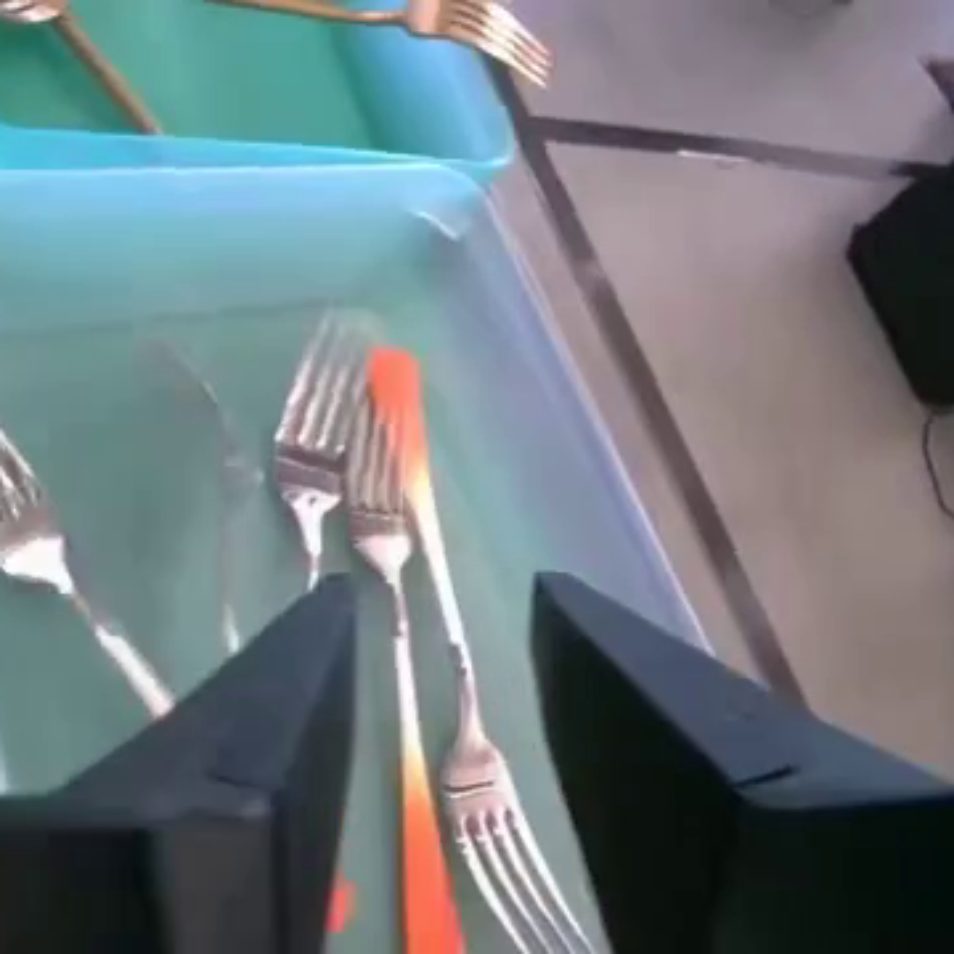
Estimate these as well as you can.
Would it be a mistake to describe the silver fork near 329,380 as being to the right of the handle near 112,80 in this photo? no
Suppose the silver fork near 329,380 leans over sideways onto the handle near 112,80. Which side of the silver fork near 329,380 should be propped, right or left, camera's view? left
